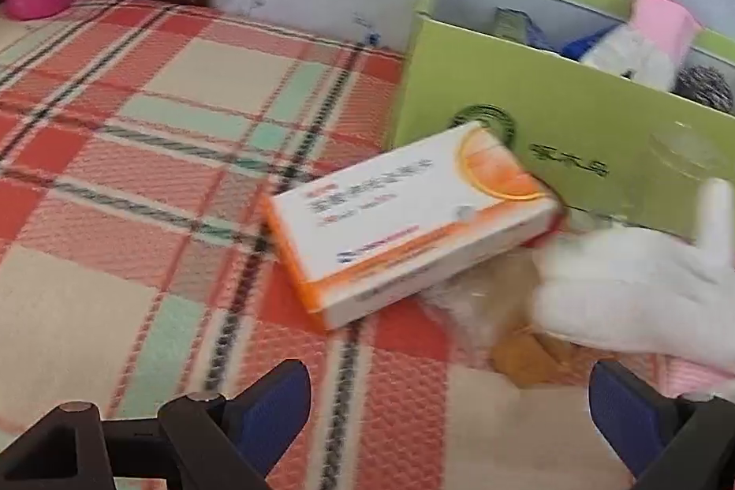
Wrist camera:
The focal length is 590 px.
(1) Taking depth into account, what's the distance between the small gold packet at (523, 351) and the lime-green box at (613, 158)?
A. 13 centimeters
B. 28 centimeters
C. 61 centimeters
Solution: A. 13 centimeters
(2) What's the spatial distance between the plaid tablecloth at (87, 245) and the orange-and-white medicine box at (410, 229)?
A. 15 centimeters
B. 8 centimeters
C. 29 centimeters
D. 56 centimeters
Solution: A. 15 centimeters
(3) the small gold packet or the lime-green box at (613, 158) nearer to camera
A. the lime-green box
B. the small gold packet
Solution: B. the small gold packet
